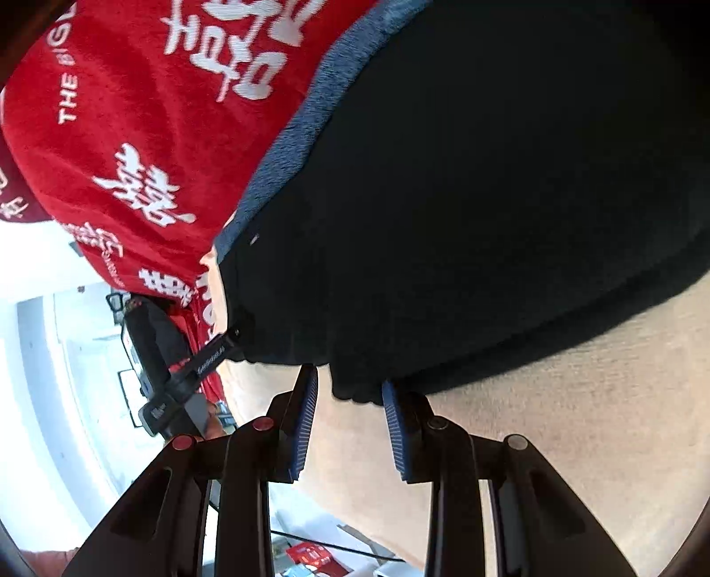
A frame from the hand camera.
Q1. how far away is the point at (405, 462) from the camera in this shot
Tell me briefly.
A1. The depth is 6.9 centimeters.

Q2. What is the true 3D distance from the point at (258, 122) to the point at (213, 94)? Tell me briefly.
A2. Around 5.9 centimeters, point to point.

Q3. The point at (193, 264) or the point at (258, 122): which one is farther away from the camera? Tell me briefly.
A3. The point at (193, 264) is deeper.

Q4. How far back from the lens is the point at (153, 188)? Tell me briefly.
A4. It's roughly 31.5 centimeters from the lens.

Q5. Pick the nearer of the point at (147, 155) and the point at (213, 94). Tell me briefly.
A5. Should be the point at (213, 94).

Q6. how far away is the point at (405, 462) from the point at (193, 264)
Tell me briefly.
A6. Approximately 70.4 centimeters.

